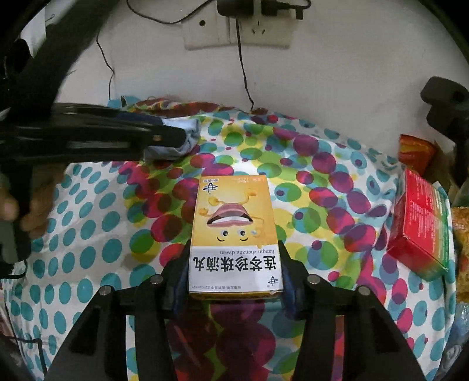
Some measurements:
Let me know whether the yellow medicine box @ (234, 234) exceeds 79 mm in width.
Answer:
No
Roughly how far is the yellow medicine box @ (234, 234) from the polka-dot cloth @ (87, 234) in the actual scene? In mm, please.
Answer:
161 mm
Estimate the distance between the camera and the polka-dot cloth @ (87, 234). In mm, please.
Answer:
143 mm
